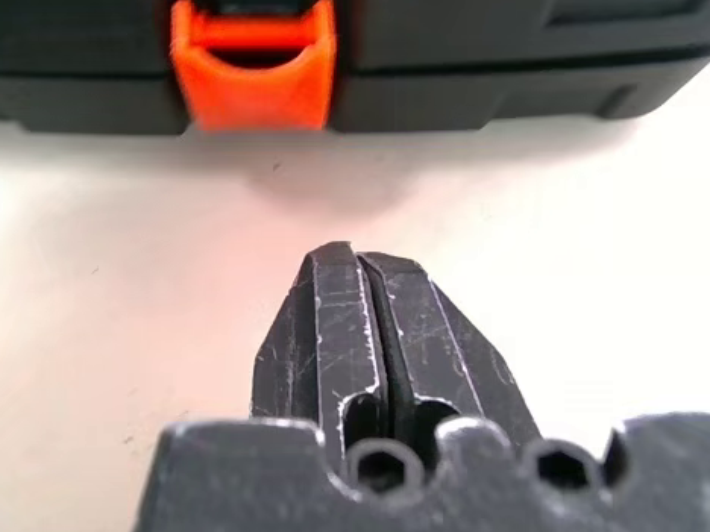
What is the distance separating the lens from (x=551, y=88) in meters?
0.138

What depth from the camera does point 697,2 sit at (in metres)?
0.121

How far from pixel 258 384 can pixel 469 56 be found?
0.087 metres

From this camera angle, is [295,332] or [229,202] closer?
[295,332]

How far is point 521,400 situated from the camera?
6.4cm

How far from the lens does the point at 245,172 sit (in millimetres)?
139

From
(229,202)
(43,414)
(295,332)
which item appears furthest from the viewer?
(229,202)

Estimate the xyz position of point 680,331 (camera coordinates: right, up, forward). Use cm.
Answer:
(7.1, -1.4, 13.6)

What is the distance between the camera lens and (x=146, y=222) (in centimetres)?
13.1

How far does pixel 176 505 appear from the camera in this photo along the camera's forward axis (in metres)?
0.046

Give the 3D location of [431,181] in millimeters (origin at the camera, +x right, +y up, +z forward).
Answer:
(18, 20, 144)

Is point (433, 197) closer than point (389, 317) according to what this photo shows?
No

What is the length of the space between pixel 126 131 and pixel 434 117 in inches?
2.78

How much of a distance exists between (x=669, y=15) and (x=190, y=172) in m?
0.105

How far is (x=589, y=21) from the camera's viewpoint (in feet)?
0.394

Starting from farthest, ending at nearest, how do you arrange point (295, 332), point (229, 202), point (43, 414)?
point (229, 202) > point (43, 414) > point (295, 332)

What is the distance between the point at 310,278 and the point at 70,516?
7.1 centimetres

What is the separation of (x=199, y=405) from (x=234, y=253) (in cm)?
3.3

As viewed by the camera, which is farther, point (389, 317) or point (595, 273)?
point (595, 273)

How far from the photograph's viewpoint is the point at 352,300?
0.073 meters

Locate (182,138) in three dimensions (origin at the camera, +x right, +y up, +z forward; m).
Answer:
(-0.041, 0.031, 0.141)

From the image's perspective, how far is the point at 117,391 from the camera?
11.6 cm

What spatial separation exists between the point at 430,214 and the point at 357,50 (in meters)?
0.041
